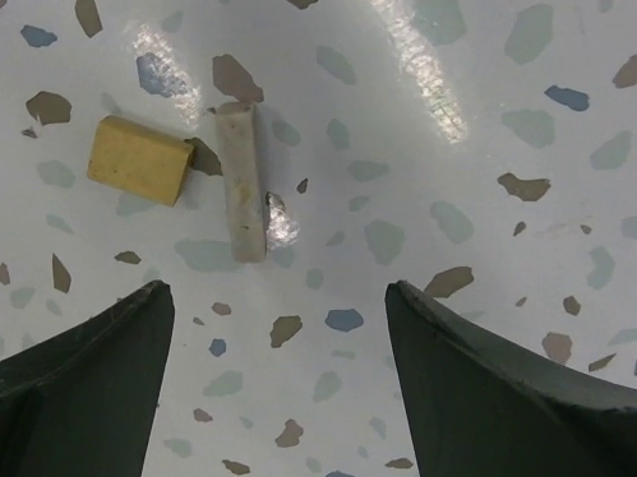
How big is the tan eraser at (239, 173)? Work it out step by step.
Actual span ≈ 5.6 cm
Edges: (233, 102), (247, 262)
Span in the image = sqrt((247 - 233)^2 + (262 - 102)^2) = 161 px
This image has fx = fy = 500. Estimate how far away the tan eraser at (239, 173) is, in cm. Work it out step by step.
Distance = focal length * actual span / span in the image = 500 * 5.6 / 161 = 17.4 cm
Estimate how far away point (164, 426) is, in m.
0.245
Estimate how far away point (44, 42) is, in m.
0.169
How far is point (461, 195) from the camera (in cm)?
18.8
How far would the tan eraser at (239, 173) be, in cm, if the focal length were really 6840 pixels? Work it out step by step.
Distance = focal length * actual span / span in the image = 6840 * 5.6 / 161 = 237.9 cm
